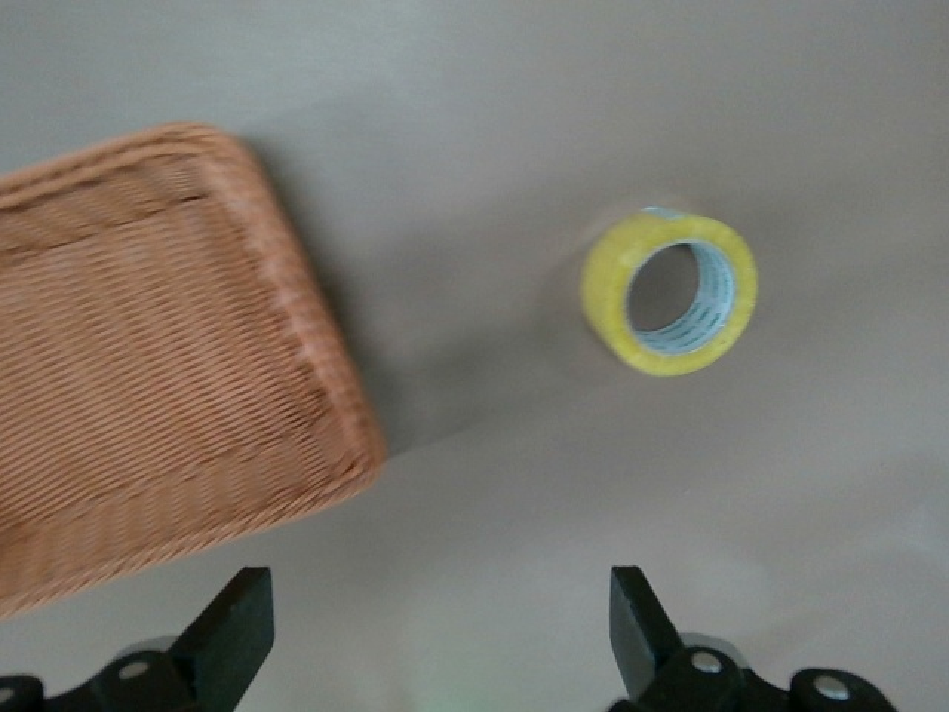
can u tell if the tape at (684, 347) is left or right of gripper
Answer in a sentence.
Answer: Compared with the jaws, the tape at (684, 347) is off to the right.
How far is the fingertip position from the brown basket at (186, 414)? Answer in a sentence.
Answer: The Euclidean distance from the gripper fingertips to the brown basket at (186, 414) is 30.3 centimeters.
How far must the end effector move forward until its tips are level with the tape at (684, 347)? Answer in a sentence.
Answer: The gripper's remaining advance to be level with the tape at (684, 347) is 25.2 centimeters.
